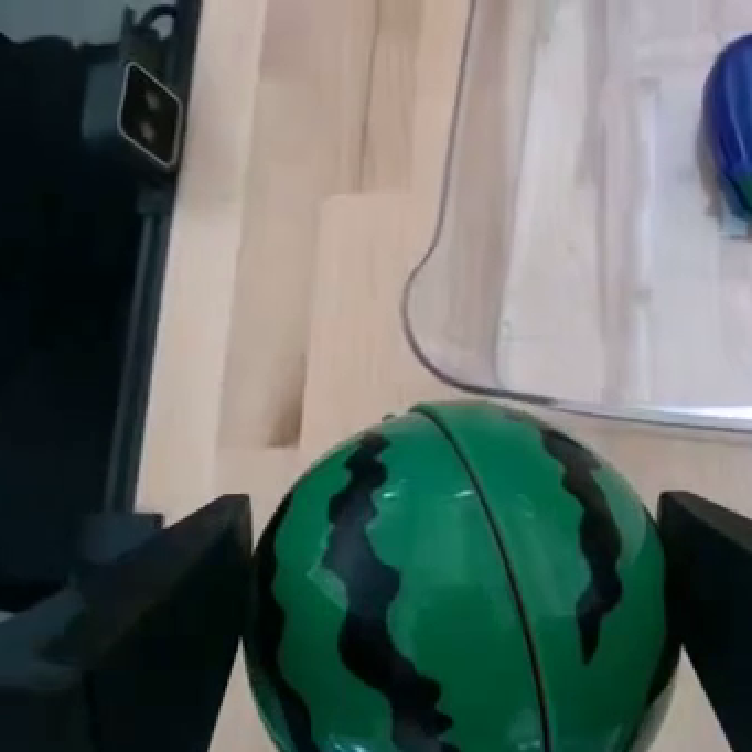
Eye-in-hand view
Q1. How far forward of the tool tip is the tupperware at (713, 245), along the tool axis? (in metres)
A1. 0.177 m

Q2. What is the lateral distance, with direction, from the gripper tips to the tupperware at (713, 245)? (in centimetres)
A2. 11.5 cm to the right

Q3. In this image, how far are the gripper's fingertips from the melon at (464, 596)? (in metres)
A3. 0.033 m

